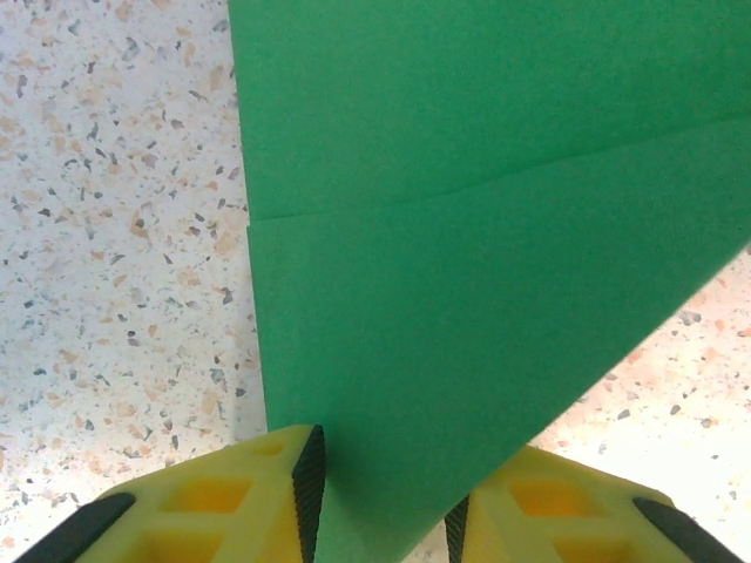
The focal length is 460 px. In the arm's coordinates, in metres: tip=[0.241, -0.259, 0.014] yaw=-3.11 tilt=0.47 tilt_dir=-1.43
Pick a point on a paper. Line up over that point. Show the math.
Paper: at (469, 235)
Going straight down, the gripper lands at: (381, 448)
Gap right in the image: about 0.016 m
Gap up in the image: about 0.042 m
Image right, in the arm's axes = (cos(yaw), sin(yaw)) = (cos(-3.11), sin(-3.11)) = (-1.000, -0.032)
Image up, in the arm's axes = (-sin(yaw), cos(yaw)) = (0.032, -1.000)
Move = gap right * image right + gap up * image up = 0.016 * (-1.000, -0.032) + 0.042 * (0.032, -1.000) = (-0.015, -0.043) m
Goal = tip + move = (0.241, -0.259) + (-0.015, -0.043) = (0.226, -0.302) m
Length of the move = sqrt((-0.015)^2 + (-0.043)^2) = 0.046 m
Already lined up (within 0.02 m)? 0.046 >= 0.02, so no
